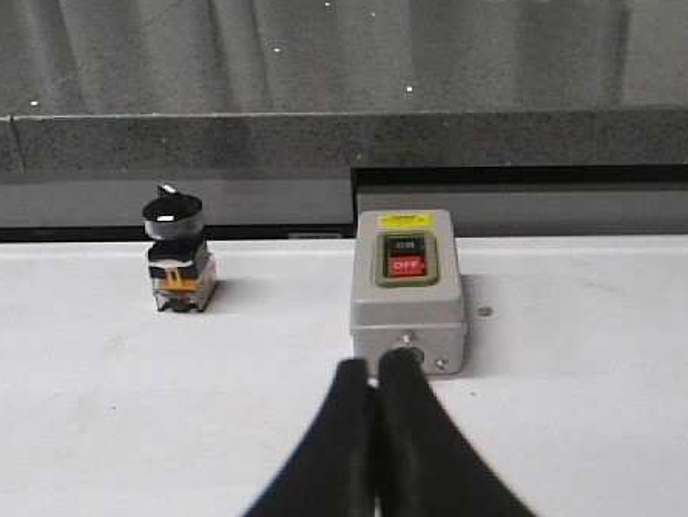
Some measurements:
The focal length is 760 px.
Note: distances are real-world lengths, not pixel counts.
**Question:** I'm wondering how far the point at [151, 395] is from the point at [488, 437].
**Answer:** 17.2 centimeters

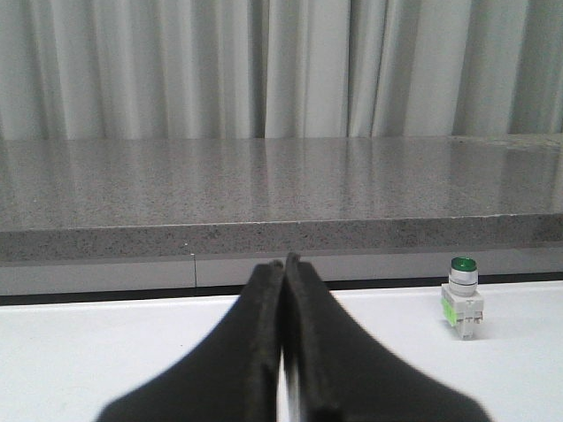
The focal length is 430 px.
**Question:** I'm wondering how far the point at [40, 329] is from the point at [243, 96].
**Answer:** 76.6 centimeters

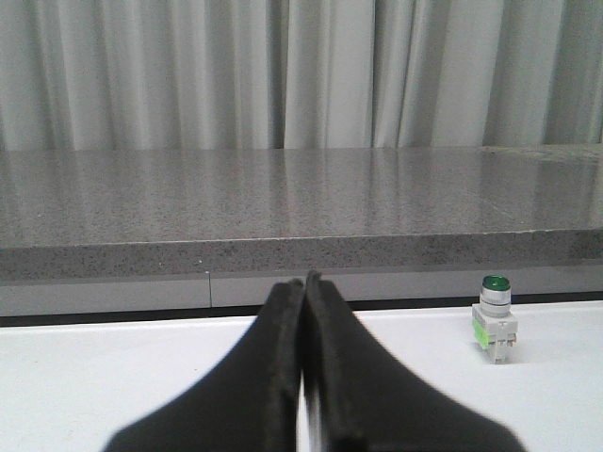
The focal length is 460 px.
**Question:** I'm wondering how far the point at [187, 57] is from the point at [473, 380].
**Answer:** 92.4 centimeters

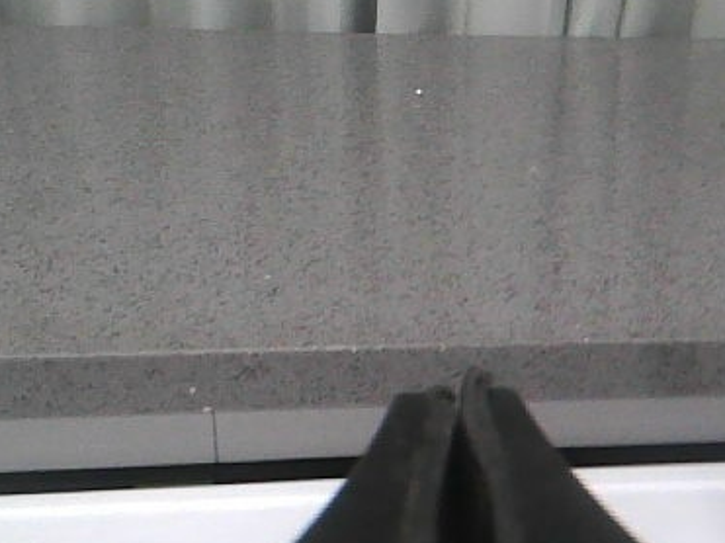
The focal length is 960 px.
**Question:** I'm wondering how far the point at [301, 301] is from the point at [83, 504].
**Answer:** 16.4 centimeters

